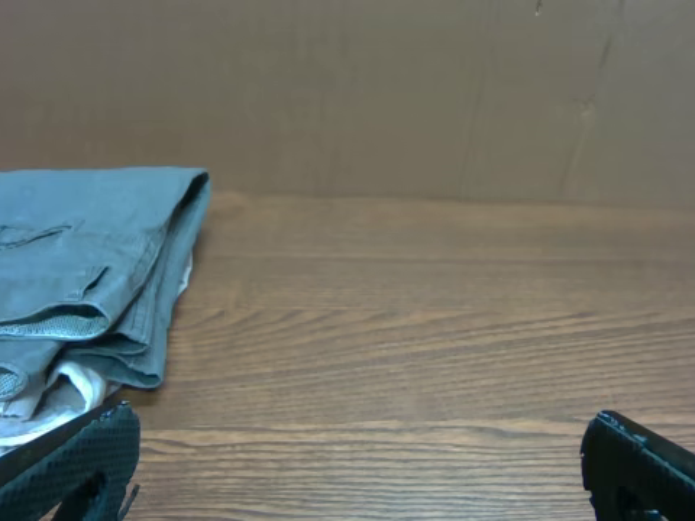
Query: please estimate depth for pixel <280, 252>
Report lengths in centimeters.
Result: 48.2 cm.
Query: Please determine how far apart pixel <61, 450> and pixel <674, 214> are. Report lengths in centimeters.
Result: 76.6 cm.
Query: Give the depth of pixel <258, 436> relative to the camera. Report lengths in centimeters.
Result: 28.9 cm.
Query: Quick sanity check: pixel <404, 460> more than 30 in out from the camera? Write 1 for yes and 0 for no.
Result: 0
